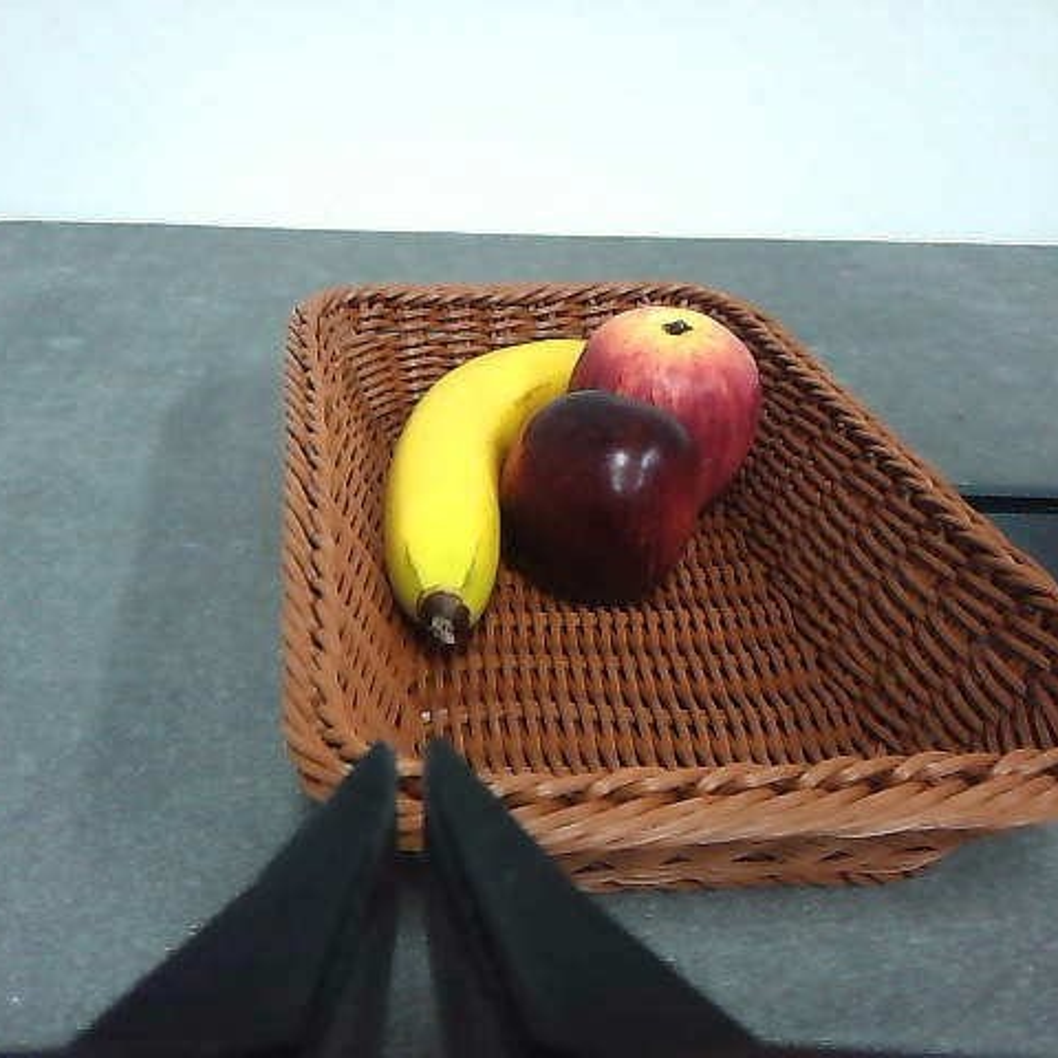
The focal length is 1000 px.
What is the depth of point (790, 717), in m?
0.29
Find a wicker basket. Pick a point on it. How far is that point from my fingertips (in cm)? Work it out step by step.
Where the fingertips would meet: pixel (419, 770), depth: about 12.3 cm
Wicker basket: pixel (851, 688), depth: about 29.4 cm
Forward = object depth - fingertip depth = 29.4 - 12.3 = 17.1 cm
Right of the fingertips: about 12.8 cm
Down from the fingertips: about 1.7 cm
Total distance = sqrt(forward^2 + right^2 + down^2) = sqrt(17.1^2 + 12.8^2 + 1.7^2) = 21.4 cm
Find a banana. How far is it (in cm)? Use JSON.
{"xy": [461, 430], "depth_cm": 34.2}
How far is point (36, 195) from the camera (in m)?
0.69
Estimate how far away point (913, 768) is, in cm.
20.1
